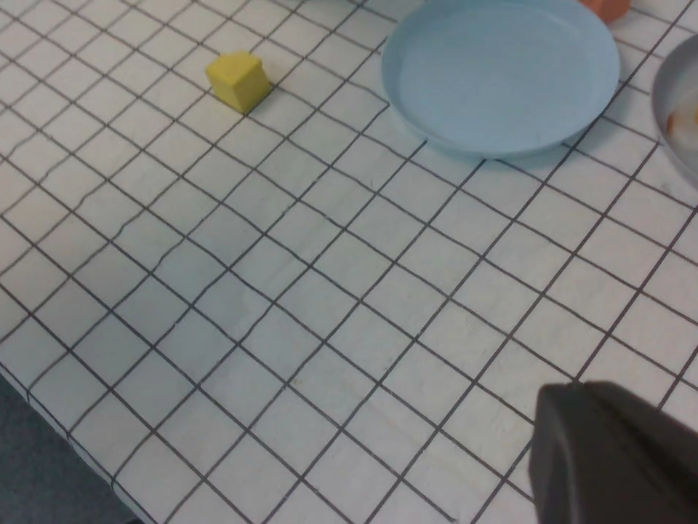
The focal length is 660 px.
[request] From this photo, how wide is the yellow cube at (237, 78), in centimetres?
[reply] 5 centimetres
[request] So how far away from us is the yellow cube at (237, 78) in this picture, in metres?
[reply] 0.55 metres
